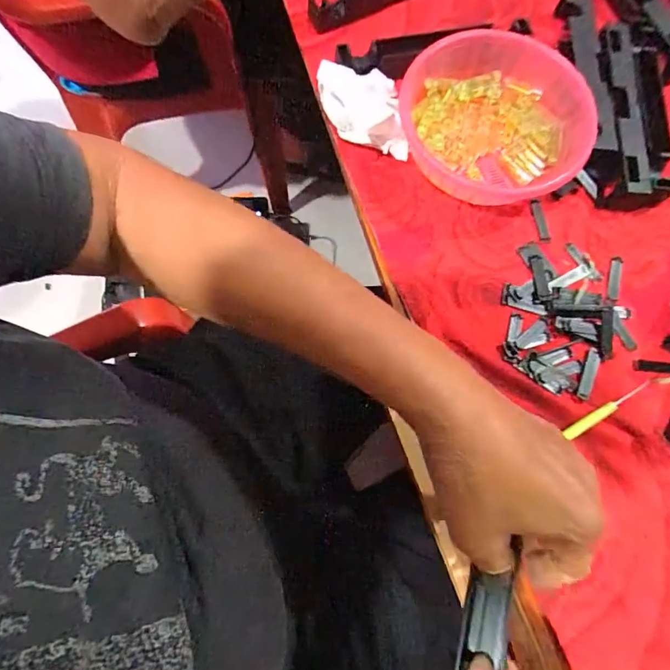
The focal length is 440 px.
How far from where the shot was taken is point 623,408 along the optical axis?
14.19 inches

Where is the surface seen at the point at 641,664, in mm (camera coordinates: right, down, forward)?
(224, 240, 319)

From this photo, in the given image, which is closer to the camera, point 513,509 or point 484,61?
point 513,509

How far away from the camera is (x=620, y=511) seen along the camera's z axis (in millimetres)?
344

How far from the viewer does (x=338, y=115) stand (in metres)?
0.389

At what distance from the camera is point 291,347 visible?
226mm

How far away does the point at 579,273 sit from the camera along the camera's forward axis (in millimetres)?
392

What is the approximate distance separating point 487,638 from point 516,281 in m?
0.273

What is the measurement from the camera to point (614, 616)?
328mm

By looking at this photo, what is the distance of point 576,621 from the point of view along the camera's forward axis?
0.324 metres

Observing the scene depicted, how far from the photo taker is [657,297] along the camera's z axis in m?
0.393

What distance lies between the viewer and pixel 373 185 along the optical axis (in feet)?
1.338

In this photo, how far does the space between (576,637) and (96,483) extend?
347 millimetres

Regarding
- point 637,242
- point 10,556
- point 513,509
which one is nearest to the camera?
point 10,556

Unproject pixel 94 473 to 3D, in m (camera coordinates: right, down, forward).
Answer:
(-0.117, 0.068, 0.213)

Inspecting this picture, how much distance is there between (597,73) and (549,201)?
14.0cm

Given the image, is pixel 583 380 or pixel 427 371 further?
pixel 583 380

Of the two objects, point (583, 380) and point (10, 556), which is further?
point (583, 380)

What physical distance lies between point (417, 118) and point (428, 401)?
0.303 meters

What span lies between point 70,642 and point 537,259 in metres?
0.409

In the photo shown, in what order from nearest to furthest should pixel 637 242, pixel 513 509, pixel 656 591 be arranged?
1. pixel 513 509
2. pixel 656 591
3. pixel 637 242

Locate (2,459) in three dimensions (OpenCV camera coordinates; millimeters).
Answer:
(-136, 51, 179)

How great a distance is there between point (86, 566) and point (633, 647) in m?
0.377
